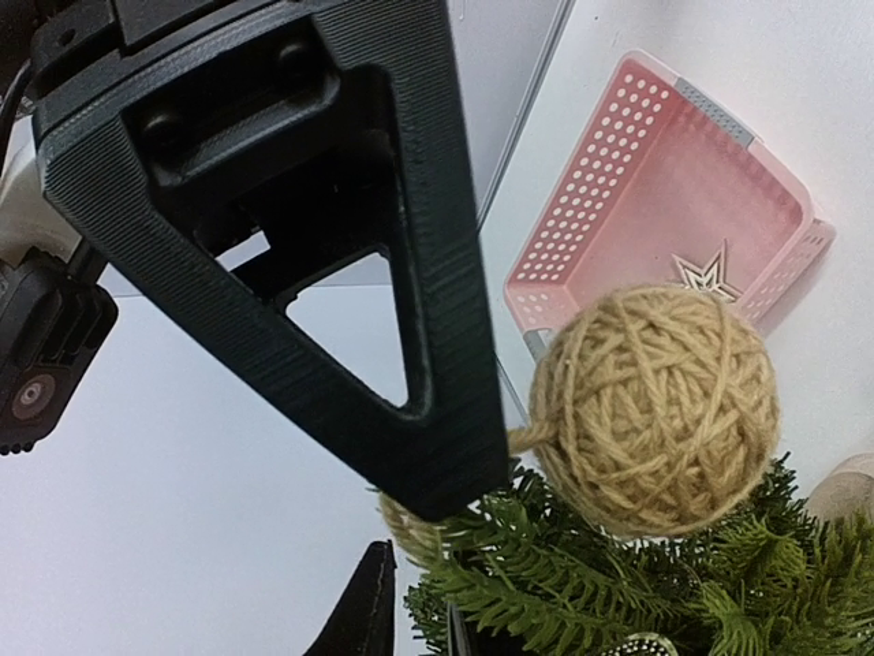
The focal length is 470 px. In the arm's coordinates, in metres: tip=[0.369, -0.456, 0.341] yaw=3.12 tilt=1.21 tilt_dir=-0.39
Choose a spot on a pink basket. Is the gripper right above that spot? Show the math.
Pink basket: pixel (672, 194)
Where the gripper would land: (872, 379)
Gap right in the image ≈ -0.193 m
Gap up in the image ≈ 0.140 m
Image right, in the arm's axes = (cos(yaw), sin(yaw)) = (cos(3.12), sin(3.12)) = (-1.000, 0.022)
Image up, in the arm's axes = (-sin(yaw), cos(yaw)) = (-0.022, -1.000)
Move = gap right × image right + gap up × image up = -0.193 × (-1.000, 0.022) + 0.140 × (-0.022, -1.000) = (0.190, -0.144) m
New position = tip + move = (0.369, -0.456) + (0.190, -0.144) = (0.559, -0.600) m
Distance to move = √(0.190² + (-0.144)²) = 0.238 m
Lined up (within 0.02 m)? 0.238 ≥ 0.02, so no
